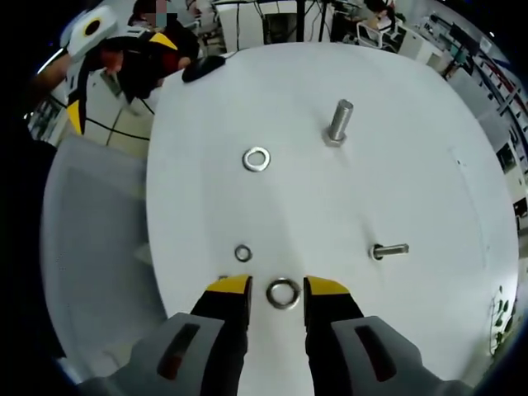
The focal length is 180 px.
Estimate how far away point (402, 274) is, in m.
0.159
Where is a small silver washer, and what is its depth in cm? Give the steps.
Location: (256, 168)
Edges: (242, 159), (270, 159)
Size in pixels = 270 - 242 = 28 px
True size ≈ 3.4 cm
Distance from the camera = focal length · true size / size in pixels = 180 · 3.4 / 28 = 21.9 cm
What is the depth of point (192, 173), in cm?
21.5
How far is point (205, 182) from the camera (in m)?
0.210
